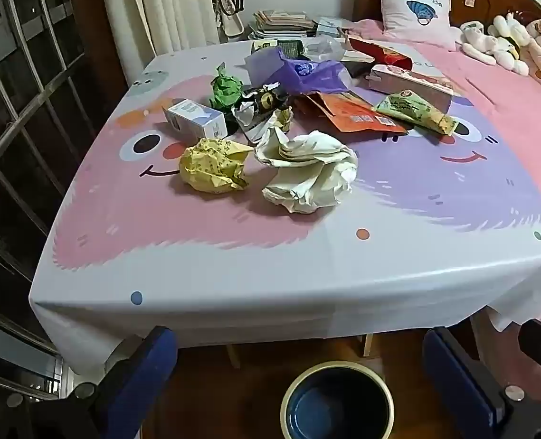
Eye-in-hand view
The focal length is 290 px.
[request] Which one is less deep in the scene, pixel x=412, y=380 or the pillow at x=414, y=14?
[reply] pixel x=412, y=380
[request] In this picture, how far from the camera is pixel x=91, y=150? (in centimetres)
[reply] 39.7
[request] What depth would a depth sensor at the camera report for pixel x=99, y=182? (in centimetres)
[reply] 34.2
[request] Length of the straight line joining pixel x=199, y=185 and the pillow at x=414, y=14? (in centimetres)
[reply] 129.8
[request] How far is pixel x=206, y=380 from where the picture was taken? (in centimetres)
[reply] 76.2
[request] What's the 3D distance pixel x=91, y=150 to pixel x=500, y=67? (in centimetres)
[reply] 165.3
